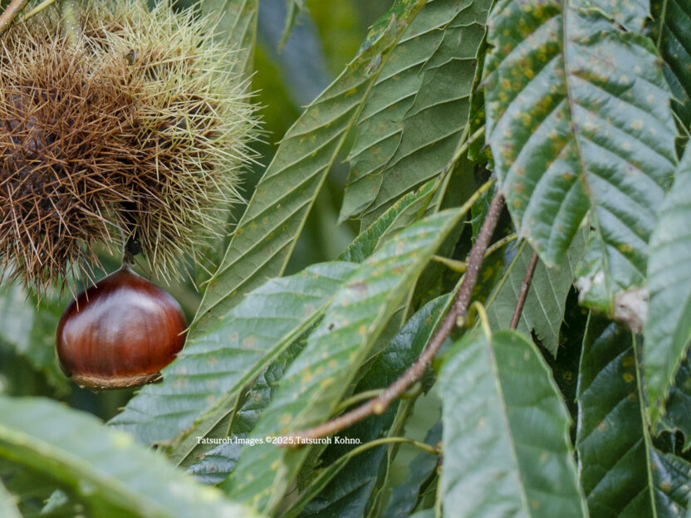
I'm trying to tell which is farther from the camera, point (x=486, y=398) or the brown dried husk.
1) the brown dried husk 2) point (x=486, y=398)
1
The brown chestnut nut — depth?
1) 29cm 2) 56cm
1
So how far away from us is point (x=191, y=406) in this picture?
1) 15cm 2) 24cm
2
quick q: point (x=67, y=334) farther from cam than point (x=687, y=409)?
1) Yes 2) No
1
